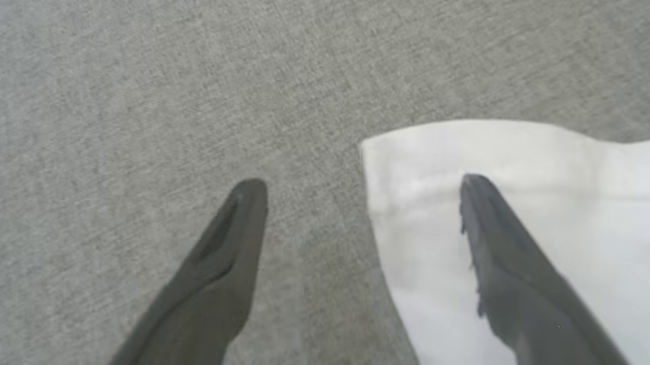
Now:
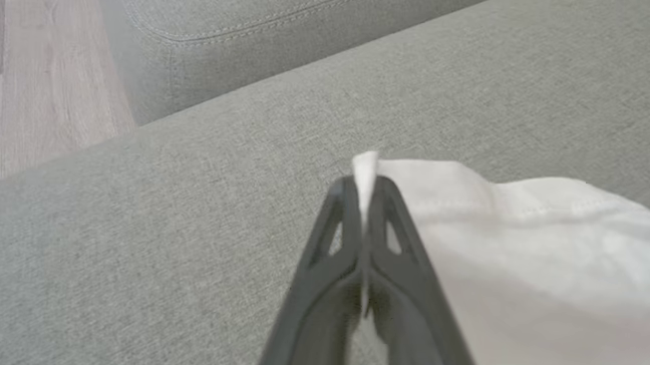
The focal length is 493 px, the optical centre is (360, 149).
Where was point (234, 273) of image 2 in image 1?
[225, 190]
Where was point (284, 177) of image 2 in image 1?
[299, 19]
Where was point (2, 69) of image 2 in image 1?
out of view
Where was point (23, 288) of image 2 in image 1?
out of view
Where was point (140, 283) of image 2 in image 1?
[78, 199]
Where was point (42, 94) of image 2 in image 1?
out of view
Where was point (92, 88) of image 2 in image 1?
out of view
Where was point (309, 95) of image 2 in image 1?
out of view
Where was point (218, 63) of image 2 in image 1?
out of view
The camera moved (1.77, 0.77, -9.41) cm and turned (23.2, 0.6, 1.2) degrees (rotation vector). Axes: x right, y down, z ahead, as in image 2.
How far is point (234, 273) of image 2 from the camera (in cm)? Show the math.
Match in image 1: (225, 190)
Lens distortion: small
Without the rotation = (225, 190) rotated by (-23.2, -0.6, -1.2) degrees = (205, 415)
Parallax in y = 415 - 273 = 142 px
Pixels from centre = 415 - 149 = 266 px
Depth = (focal length * move down - pixels from centre * move ahead) / parallax = (493 * 0.77 - 266 * (-9.41)) / 142 = (379.61 - (-2503.06)) / 142 = 2882.67 / 142 = 20.3 cm
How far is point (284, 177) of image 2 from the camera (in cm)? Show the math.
Match in image 1: (299, 19)
Lens distortion: small
Without the rotation = (299, 19) rotated by (-23.2, -0.6, -1.2) degrees = (295, 223)
Parallax in y = 223 - 177 = 46 px
Pixels from centre = 223 - 149 = 74 px
Depth = (focal length * move down - pixels from centre * move ahead) / parallax = (493 * 0.77 - 74 * (-9.41)) / 46 = (379.61 - (-696.34)) / 46 = 1075.95 / 46 = 23.4 cm
